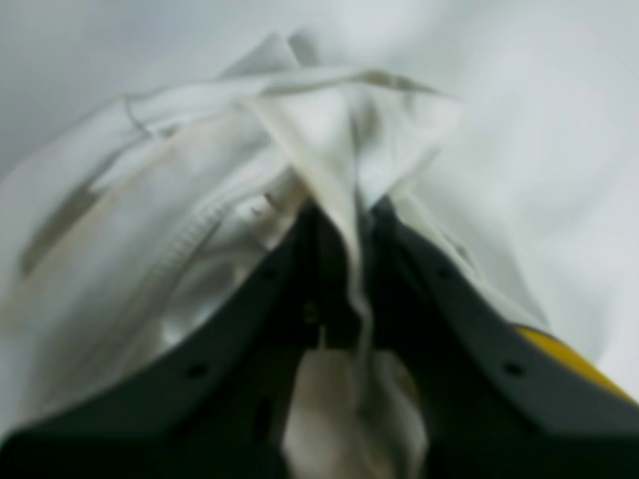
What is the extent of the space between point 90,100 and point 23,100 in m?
0.030

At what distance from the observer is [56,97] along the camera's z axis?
182mm

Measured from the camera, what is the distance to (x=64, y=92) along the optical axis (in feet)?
0.595

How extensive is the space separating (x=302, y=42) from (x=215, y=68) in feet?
0.142

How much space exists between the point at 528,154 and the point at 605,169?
0.039 m

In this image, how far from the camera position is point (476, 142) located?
167 millimetres

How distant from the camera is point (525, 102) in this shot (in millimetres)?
164

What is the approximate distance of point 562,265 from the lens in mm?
165

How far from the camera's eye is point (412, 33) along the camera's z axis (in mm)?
164

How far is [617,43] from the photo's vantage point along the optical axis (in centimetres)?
15.7

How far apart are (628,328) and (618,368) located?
0.020m

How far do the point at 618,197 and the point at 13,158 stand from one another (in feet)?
0.942

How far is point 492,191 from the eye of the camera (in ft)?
0.545

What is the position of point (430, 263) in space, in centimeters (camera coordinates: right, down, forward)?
(2.7, 0.6, 8.5)

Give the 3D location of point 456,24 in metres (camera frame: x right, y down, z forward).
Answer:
(0.064, -0.099, 0.162)

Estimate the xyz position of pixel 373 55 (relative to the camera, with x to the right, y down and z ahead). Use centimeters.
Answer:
(2.5, -8.6, 16.8)

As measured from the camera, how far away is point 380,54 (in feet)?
0.550
